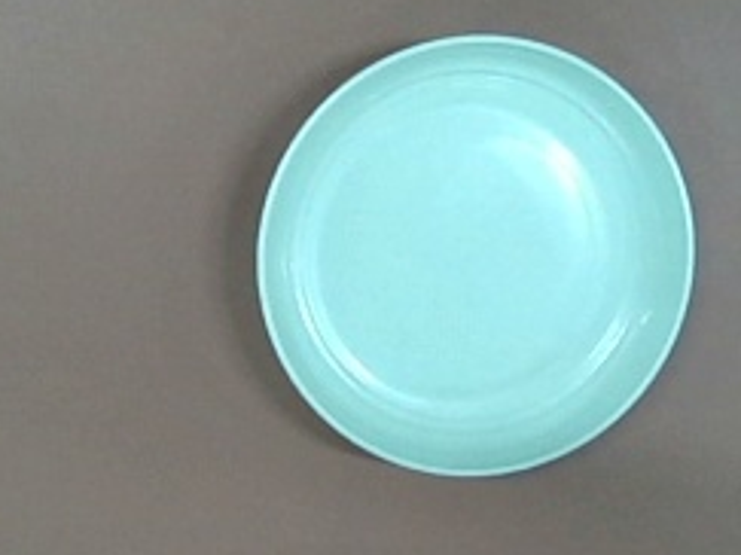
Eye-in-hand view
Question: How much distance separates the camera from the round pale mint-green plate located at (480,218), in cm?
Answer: 54.4

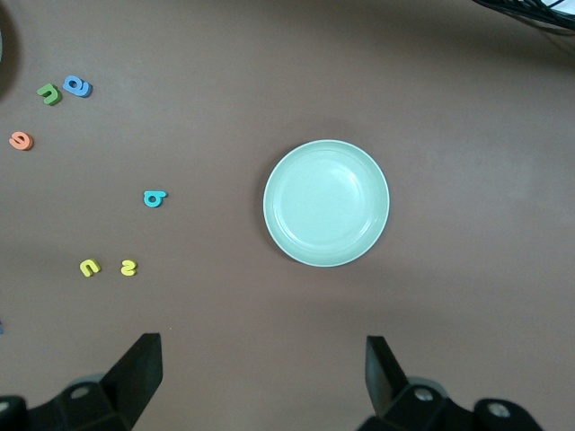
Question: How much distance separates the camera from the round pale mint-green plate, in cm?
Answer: 55.6

